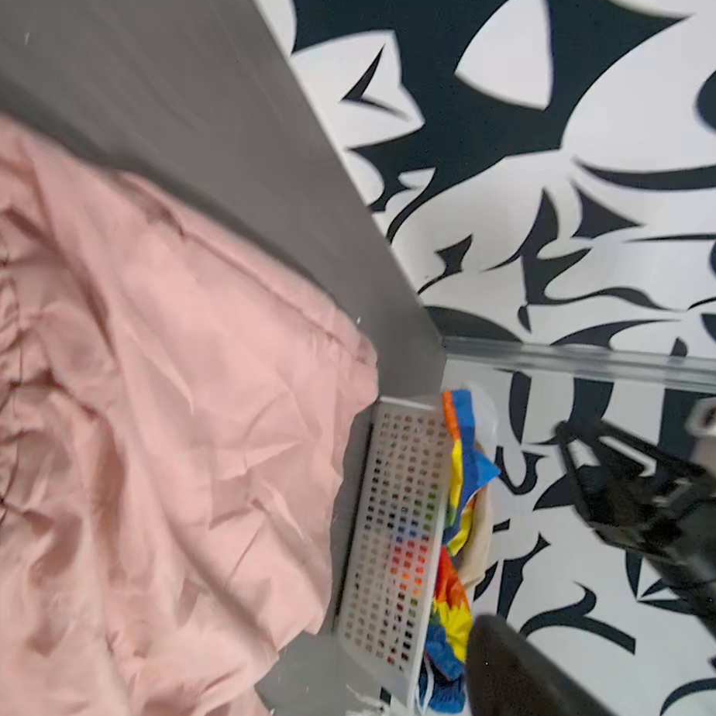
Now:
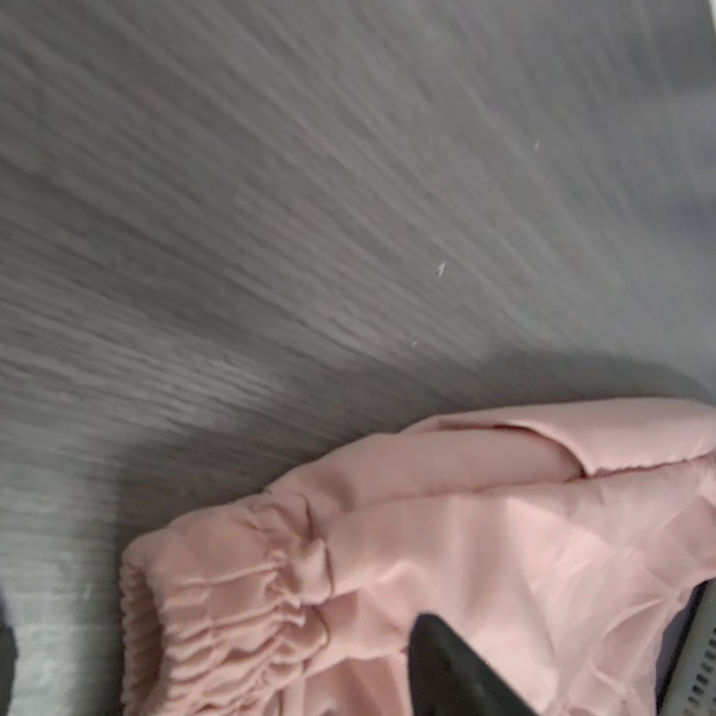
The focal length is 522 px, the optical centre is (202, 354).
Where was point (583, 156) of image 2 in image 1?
[146, 21]
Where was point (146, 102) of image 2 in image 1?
out of view
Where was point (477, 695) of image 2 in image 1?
on the gripper
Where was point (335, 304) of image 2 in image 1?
out of view
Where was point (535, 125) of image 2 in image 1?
out of view
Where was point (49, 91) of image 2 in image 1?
out of view
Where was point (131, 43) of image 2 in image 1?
out of view
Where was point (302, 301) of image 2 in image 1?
out of view
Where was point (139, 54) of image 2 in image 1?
out of view
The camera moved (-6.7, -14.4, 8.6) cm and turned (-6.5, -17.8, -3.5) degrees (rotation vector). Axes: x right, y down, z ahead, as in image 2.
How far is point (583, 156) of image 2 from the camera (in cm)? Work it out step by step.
Same point in image 1: (146, 21)
Lens distortion: small, but non-square pixels can throw off triangulation
Depth by eye ≈ 18.5 cm
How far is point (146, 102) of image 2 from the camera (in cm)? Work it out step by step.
Same point in image 1: out of view, so can't triangulate
Depth by eye ≈ 9.4 cm
